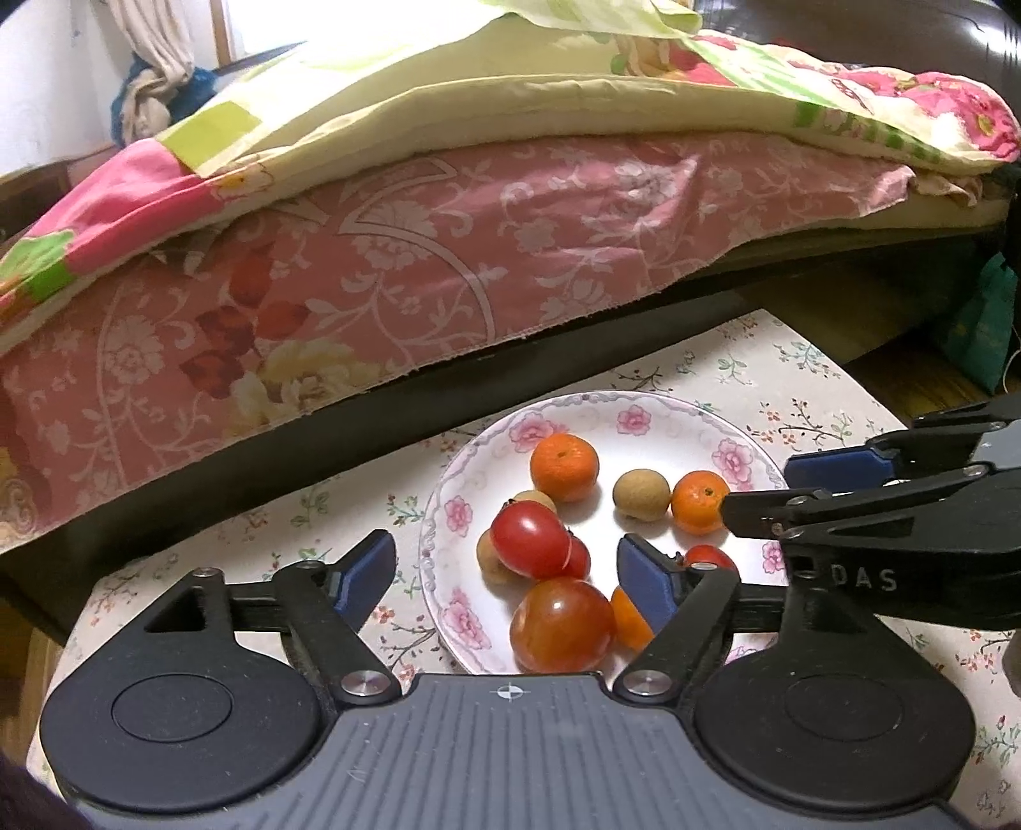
Question: Should a rope on the flowered white plate @ (671, 436) be pulled rightwards to centre it in the frame? Return JSON.
Answer: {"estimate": "no"}

Question: If the hand sits mid-frame, which side of it, right or left, has more room to spare because of the pink floral cover @ (224, 332)? Return JSON.
Answer: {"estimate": "right"}

